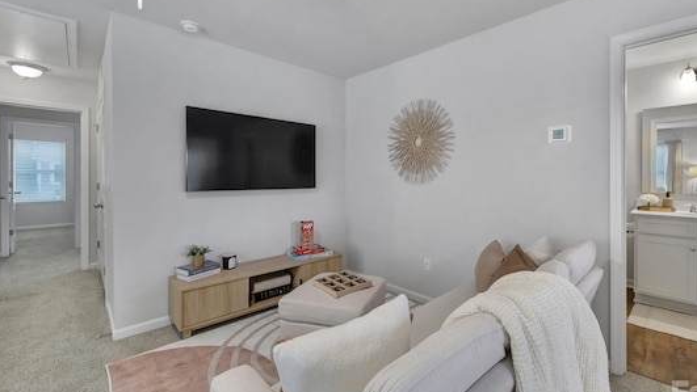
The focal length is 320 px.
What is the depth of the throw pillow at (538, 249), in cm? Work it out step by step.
Opposite edges: (528, 257), (551, 242)
Actual size ≈ 16.6 cm
Size in pixels = √((551 - 528)² + (257 - 242)²) = 27 px
Distance from the camera = focal length × actual size / size in pixels = 320 × 16.6 / 27 = 196.7 cm
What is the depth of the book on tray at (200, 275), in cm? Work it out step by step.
Opposite edges: (175, 273), (220, 272)
Actual size ≈ 36.8 cm
Size in pixels = √((220 - 175)² + (273 - 272)²) = 45 px
Distance from the camera = focal length × actual size / size in pixels = 320 × 36.8 / 45 = 261.7 cm
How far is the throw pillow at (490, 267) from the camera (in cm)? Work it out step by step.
Opposite edges: (500, 243), (475, 290)
Actual size ≈ 34.9 cm
Size in pixels = √((500 - 475)² + (290 - 243)²) = 53 px
Distance from the camera = focal length × actual size / size in pixels = 320 × 34.9 / 53 = 210.7 cm
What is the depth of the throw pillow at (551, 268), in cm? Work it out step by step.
Opposite edges: (537, 268), (570, 278)
Actual size ≈ 15.6 cm
Size in pixels = √((570 - 537)² + (278 - 268)²) = 34 px
Distance from the camera = focal length × actual size / size in pixels = 320 × 15.6 / 34 = 146.8 cm
